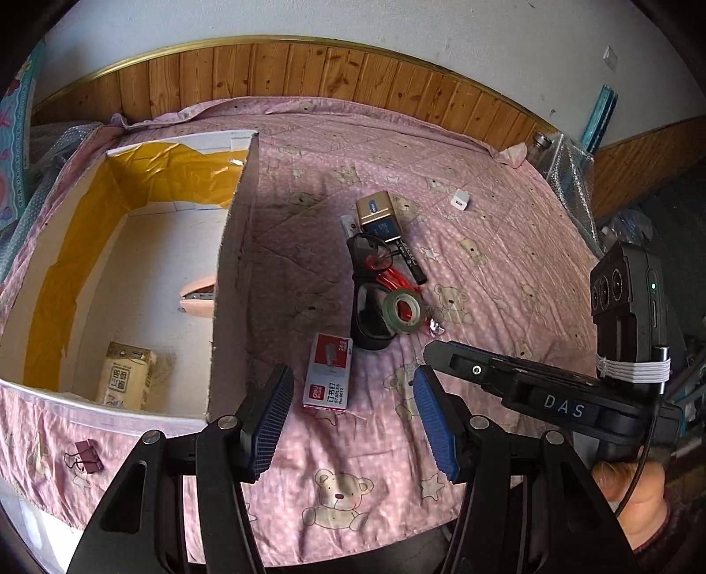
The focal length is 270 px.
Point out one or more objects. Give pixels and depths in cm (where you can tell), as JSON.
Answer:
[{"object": "white charger", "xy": [459, 199], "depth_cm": 46.2}, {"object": "pink stapler", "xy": [199, 297], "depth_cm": 23.9}, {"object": "tissue pack", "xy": [125, 379], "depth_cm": 17.4}, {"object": "purple binder clip", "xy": [83, 457]}, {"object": "open cardboard box", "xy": [233, 287]}]

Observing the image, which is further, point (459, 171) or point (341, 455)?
point (459, 171)

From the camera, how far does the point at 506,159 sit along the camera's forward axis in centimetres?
74.3

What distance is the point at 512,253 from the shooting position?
1.419ft

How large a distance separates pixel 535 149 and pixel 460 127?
0.287 meters

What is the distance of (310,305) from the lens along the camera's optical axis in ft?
0.938

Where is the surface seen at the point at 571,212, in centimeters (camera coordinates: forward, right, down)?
(70.5, 79.0, -31.6)

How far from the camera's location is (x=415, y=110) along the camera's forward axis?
61.9cm

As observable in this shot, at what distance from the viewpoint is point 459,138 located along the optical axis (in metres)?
0.694

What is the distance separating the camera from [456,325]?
1.032 feet

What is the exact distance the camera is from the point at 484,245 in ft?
1.395

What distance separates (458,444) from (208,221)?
0.373 m

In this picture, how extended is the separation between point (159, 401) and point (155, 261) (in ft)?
0.575

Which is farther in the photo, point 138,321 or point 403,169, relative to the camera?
point 403,169

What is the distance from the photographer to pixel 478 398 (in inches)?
10.28

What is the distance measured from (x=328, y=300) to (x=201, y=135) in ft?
0.832

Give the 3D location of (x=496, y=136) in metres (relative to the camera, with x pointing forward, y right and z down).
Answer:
(0.706, 0.489, -0.555)

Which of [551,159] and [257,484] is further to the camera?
[551,159]
